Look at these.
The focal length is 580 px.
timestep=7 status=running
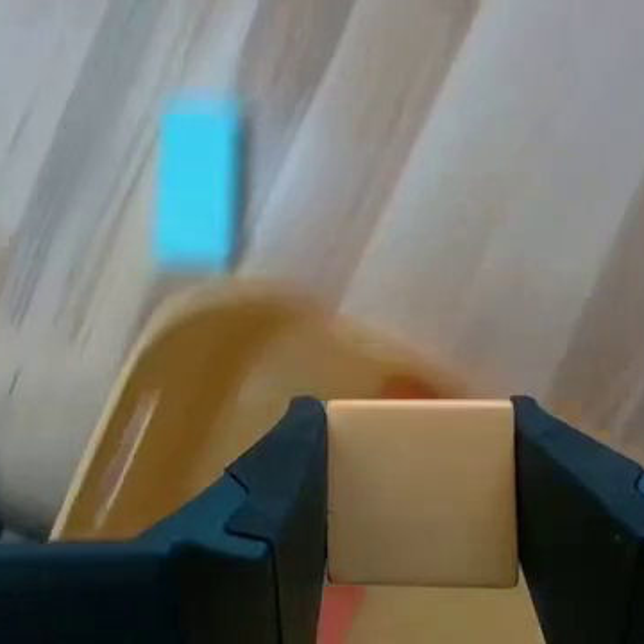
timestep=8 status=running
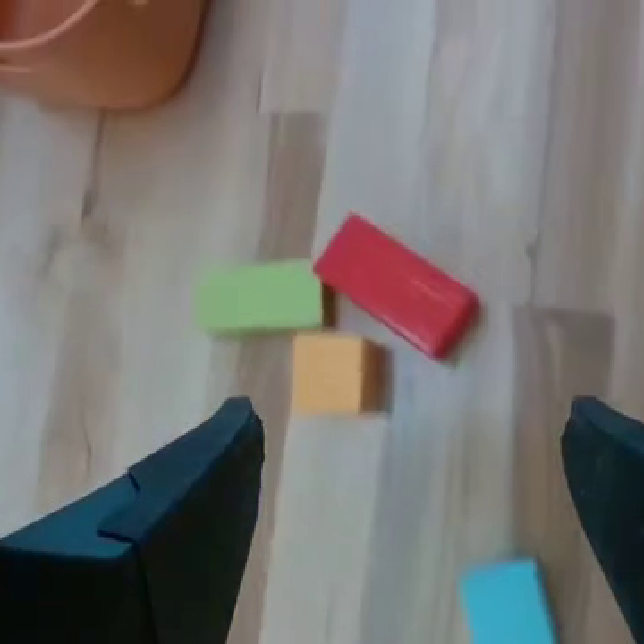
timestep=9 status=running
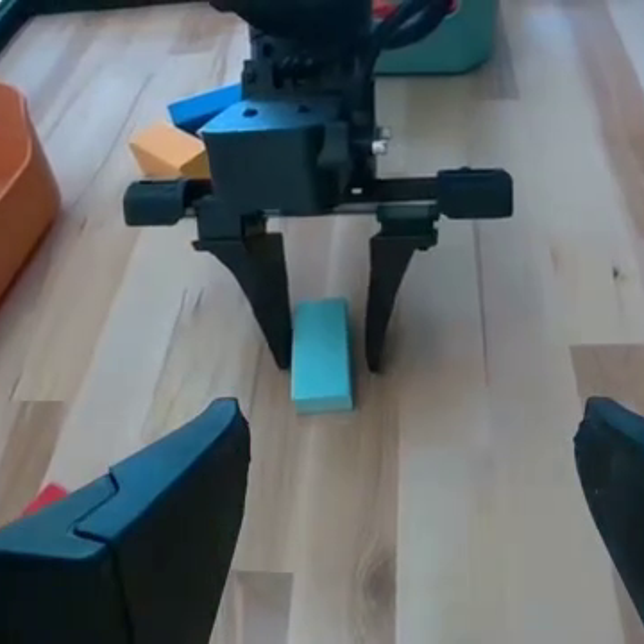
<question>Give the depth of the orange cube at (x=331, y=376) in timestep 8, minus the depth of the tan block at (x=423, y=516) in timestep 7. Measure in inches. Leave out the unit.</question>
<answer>5.9</answer>
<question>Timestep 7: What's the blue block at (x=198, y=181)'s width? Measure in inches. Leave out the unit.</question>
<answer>1.4</answer>
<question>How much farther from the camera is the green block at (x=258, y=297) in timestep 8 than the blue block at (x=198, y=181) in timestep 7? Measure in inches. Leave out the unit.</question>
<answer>1.4</answer>
